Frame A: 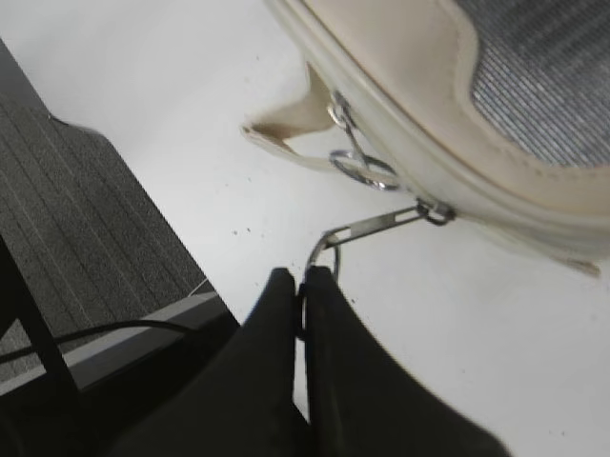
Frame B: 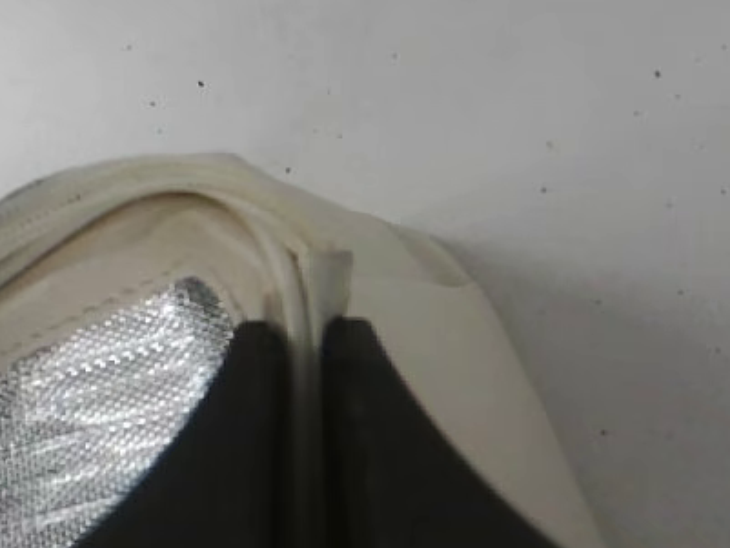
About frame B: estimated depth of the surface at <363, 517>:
8 centimeters.
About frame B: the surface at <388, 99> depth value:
24 centimeters.
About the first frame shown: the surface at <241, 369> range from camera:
8 centimeters.
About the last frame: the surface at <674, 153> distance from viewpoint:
21 centimeters.
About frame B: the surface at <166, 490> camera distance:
8 centimeters.
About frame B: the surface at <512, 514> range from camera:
8 centimeters.
